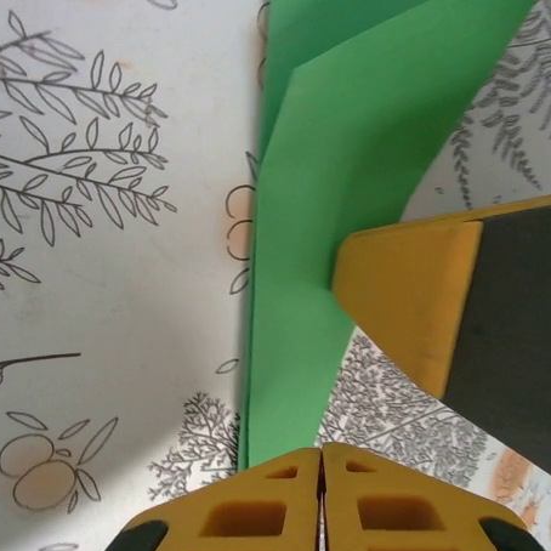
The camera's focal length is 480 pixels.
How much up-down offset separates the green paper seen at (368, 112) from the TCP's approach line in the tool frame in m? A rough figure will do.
0.06 up

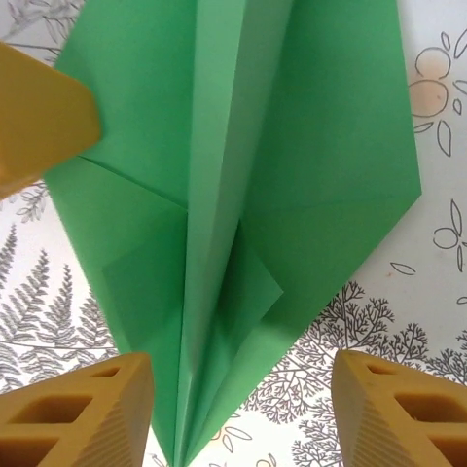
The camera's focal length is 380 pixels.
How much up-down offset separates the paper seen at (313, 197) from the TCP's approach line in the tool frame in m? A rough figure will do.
0.03 up

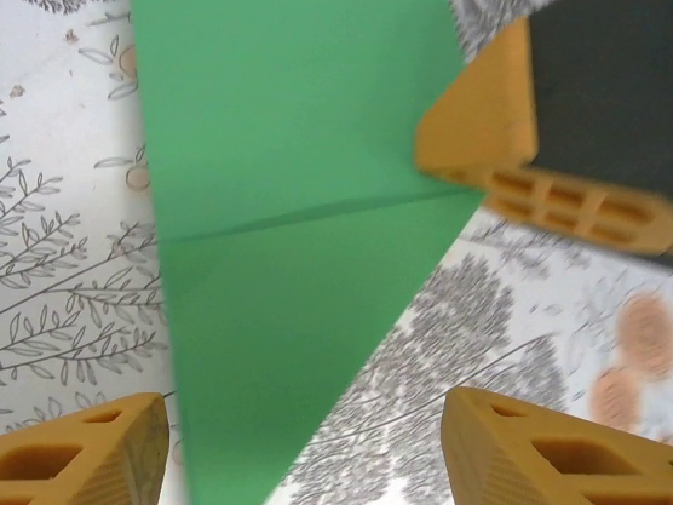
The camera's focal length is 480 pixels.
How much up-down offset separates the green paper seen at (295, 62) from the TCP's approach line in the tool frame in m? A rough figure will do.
0.06 up

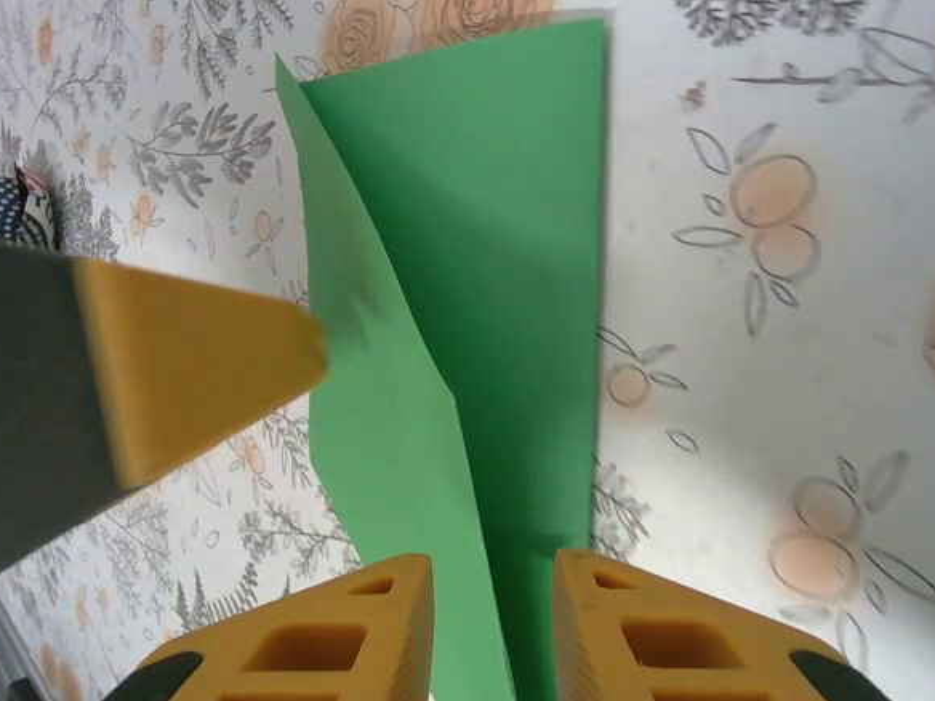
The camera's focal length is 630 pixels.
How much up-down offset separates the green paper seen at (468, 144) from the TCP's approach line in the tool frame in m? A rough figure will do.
0.05 up

